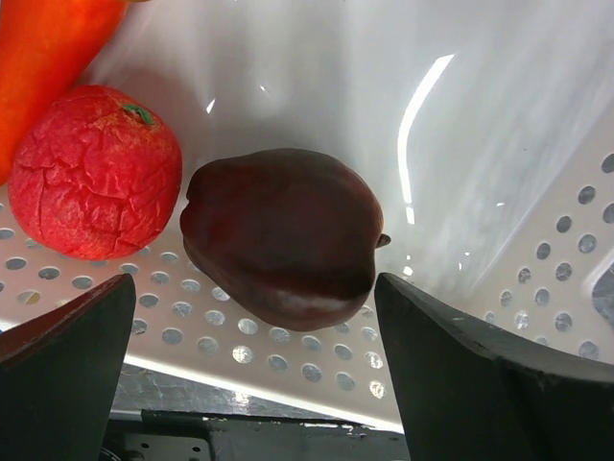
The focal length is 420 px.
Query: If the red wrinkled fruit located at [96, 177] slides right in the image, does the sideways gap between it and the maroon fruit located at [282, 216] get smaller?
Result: yes
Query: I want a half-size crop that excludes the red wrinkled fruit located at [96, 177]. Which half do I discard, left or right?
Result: left
